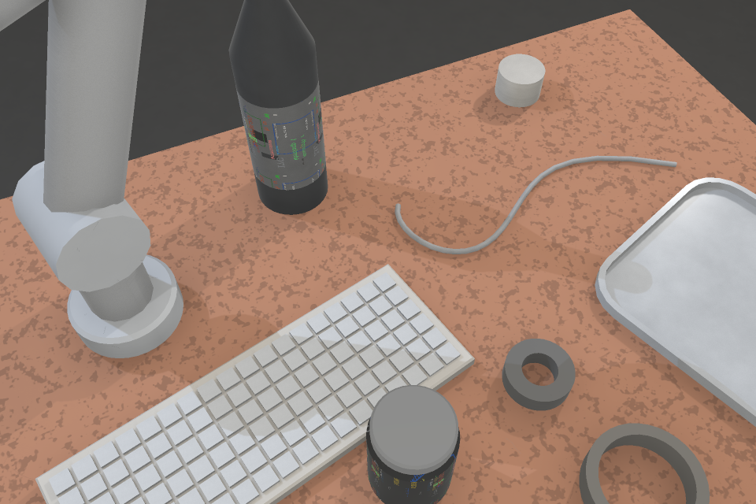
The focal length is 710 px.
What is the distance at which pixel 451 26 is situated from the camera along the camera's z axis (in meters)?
2.121

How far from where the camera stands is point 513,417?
0.618 m

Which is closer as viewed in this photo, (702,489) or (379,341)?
(702,489)

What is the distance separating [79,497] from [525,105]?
2.043 ft

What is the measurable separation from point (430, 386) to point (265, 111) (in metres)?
0.284

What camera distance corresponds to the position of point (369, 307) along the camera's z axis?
2.193 feet

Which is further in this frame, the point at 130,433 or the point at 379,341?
the point at 379,341

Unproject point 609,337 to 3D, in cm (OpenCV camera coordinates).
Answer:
(21.7, 8.0, 66.5)

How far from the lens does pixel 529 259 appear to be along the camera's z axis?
0.718 m

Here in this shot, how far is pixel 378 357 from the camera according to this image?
63.4 cm

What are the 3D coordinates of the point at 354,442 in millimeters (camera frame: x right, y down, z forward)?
(-19, 159, 593)

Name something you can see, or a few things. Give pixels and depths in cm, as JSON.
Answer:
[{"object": "keyboard", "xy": [270, 407], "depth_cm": 60.6}]

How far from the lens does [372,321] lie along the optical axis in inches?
25.96

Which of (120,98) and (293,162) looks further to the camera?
(293,162)

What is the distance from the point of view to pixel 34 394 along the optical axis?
0.632 meters

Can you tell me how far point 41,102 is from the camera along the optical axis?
1.928 meters

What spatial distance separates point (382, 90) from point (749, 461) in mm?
554

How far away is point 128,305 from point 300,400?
173 millimetres
